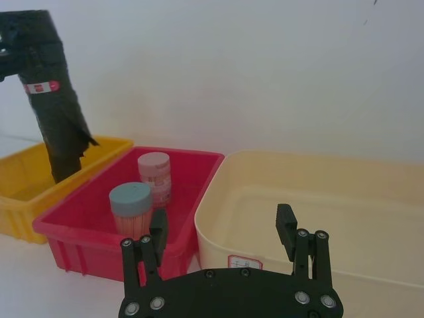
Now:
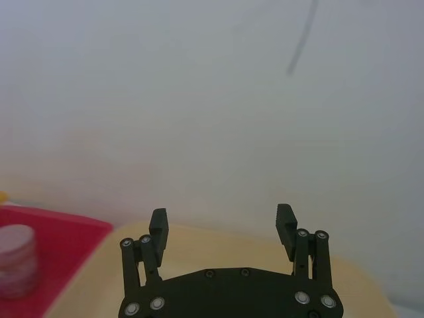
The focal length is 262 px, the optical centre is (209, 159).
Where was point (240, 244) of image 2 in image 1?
[334, 162]
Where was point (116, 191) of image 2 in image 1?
[214, 136]
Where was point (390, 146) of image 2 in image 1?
out of view
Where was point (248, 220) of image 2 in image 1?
[336, 146]
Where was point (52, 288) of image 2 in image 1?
[181, 203]
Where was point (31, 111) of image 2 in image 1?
[145, 74]
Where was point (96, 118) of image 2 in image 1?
[201, 70]
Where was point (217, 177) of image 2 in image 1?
[308, 109]
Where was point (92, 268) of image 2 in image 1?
[219, 177]
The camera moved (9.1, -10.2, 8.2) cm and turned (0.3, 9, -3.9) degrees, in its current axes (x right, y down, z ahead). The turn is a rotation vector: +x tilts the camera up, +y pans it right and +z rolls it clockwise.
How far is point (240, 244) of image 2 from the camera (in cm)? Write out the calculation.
Match in image 1: (334, 162)
Lens distortion: small
With the camera's turn undone = (334, 162) rotated by (-0.3, -9, 3.9) degrees = (286, 170)
Parallax in y = 170 - 244 = -74 px
Pixels from centre = 170 - 159 = 11 px
Depth = (focal length × move down - pixels from centre × move ahead) / parallax = (262 × (-10.2) - 11 × 8.2) / (-74) = (-2672.4 - 90.2) / (-74) = -2762.6 / (-74) = 37.3 cm
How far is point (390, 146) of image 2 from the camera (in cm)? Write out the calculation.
Match in image 1: out of view, so can't triangulate
Depth by eye ≈ 32.1 cm
